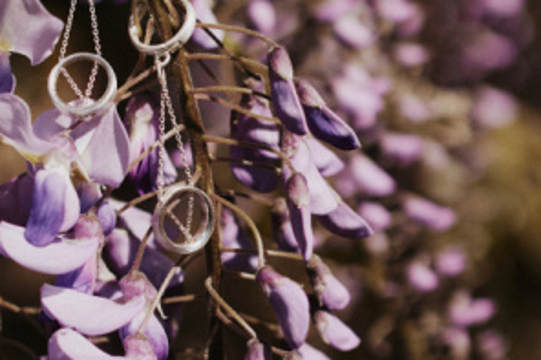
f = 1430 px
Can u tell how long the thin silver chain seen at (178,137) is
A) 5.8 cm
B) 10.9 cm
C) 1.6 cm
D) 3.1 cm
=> D) 3.1 cm
